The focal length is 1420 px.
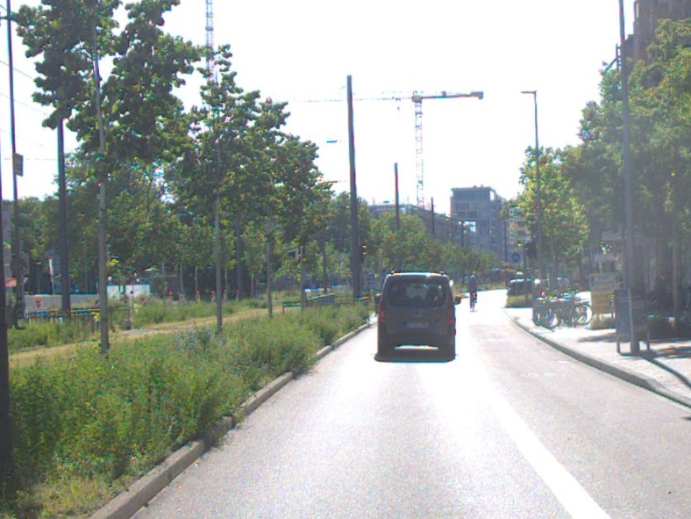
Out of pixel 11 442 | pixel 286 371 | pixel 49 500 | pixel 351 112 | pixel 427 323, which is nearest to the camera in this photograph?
pixel 49 500

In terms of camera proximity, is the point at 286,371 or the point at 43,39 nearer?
the point at 43,39

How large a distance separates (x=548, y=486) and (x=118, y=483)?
3256 mm

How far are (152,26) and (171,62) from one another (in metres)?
0.40

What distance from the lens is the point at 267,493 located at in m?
10.7

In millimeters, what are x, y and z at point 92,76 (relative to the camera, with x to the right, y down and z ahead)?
(-2775, -1909, 15783)

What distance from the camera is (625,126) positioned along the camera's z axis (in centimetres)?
3401

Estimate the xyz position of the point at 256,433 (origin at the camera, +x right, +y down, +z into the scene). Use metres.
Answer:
(-0.94, 1.76, 15.08)

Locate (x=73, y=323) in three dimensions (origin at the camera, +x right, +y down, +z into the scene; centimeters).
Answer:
(-915, 205, 4821)

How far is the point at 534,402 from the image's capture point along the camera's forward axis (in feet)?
60.9

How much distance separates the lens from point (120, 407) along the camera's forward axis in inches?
457

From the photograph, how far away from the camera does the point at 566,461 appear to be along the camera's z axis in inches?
488

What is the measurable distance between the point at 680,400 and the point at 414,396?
12.0 ft

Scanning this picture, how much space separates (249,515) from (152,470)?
191 centimetres

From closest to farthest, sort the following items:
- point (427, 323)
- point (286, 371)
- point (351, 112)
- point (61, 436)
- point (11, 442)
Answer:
point (11, 442), point (61, 436), point (286, 371), point (427, 323), point (351, 112)

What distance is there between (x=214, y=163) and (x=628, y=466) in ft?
49.4

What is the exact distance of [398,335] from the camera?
31180 millimetres

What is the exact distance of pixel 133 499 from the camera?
9745 mm

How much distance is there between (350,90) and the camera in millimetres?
59183

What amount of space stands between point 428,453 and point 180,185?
13364 mm

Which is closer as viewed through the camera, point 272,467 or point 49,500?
point 49,500

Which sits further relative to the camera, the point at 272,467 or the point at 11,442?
the point at 272,467

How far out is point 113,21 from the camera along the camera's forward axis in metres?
15.6
